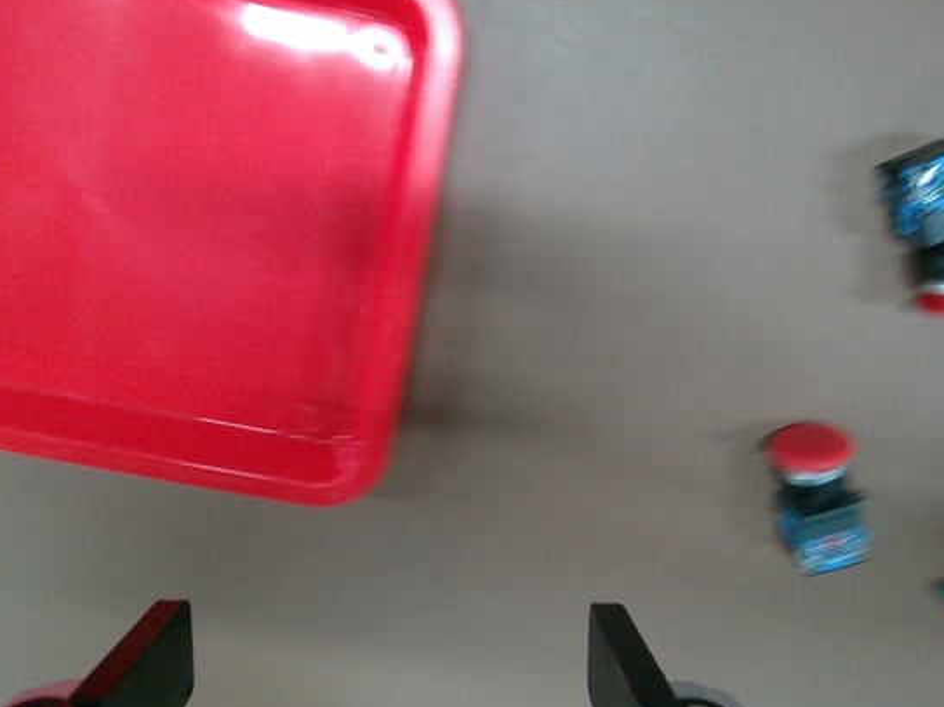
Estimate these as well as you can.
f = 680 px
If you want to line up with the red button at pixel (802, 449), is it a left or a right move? Right.
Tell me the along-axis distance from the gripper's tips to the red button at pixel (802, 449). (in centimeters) Roughly 20.1 centimeters.
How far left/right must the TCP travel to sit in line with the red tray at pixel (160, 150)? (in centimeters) 12.4 centimeters to the left.
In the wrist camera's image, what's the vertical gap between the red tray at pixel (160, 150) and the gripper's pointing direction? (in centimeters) 15.1 centimeters up.
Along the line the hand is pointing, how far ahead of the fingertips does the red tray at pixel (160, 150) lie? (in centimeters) Roughly 17.8 centimeters.
